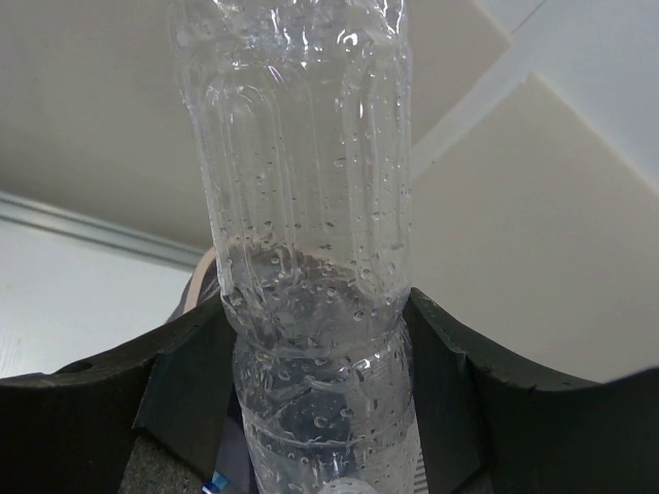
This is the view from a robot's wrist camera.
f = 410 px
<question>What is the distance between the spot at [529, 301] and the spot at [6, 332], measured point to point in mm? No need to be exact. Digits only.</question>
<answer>602</answer>
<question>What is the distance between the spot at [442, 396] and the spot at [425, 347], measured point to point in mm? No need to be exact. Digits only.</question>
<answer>18</answer>
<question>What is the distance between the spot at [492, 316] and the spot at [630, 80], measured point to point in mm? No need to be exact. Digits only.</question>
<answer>337</answer>
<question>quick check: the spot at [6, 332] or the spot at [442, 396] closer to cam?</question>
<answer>spot at [442, 396]</answer>
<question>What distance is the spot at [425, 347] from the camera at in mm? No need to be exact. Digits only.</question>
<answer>110</answer>
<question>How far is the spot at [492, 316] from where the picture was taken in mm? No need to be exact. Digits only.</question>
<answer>516</answer>
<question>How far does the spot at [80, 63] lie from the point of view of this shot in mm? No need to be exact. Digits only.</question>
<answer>465</answer>
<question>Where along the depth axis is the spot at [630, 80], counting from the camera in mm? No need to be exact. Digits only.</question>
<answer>493</answer>
